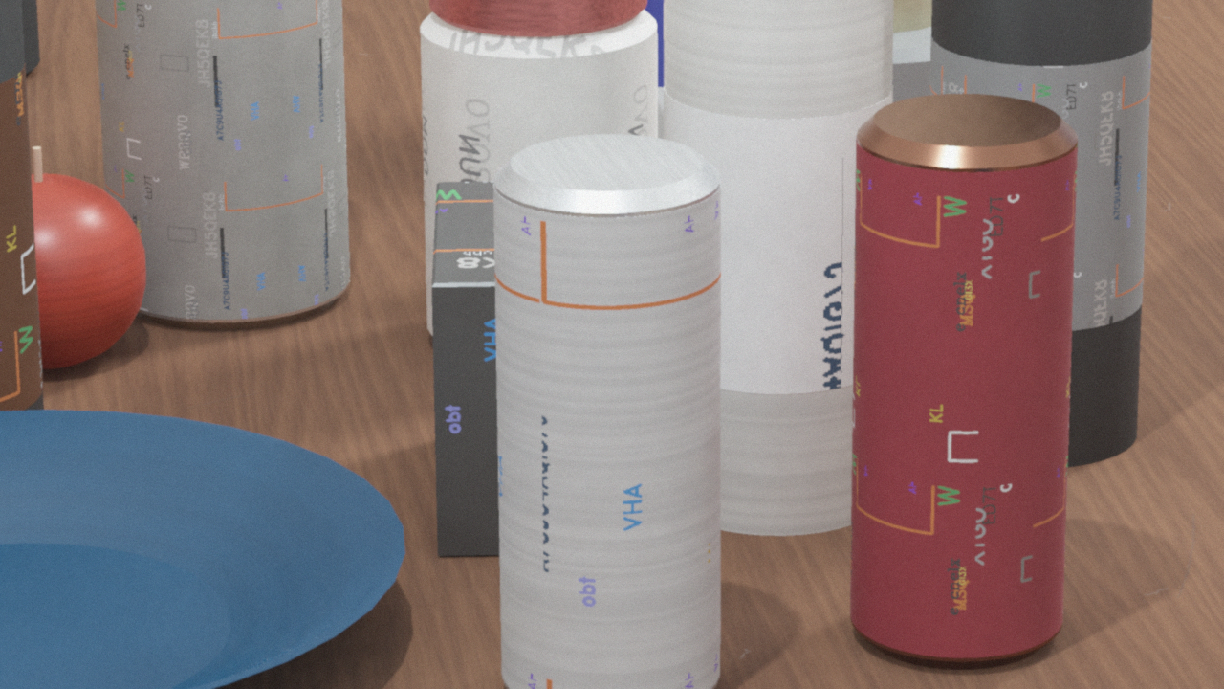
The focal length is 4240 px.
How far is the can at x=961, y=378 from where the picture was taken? 1012 millimeters
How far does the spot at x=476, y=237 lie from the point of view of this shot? 1122 millimeters
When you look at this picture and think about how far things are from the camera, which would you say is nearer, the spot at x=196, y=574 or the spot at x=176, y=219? the spot at x=196, y=574
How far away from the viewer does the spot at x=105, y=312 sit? 1231 millimeters
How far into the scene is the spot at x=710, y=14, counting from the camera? 1085 millimeters
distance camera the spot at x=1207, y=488 1155 millimeters
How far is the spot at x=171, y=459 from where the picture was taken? 1129 millimeters
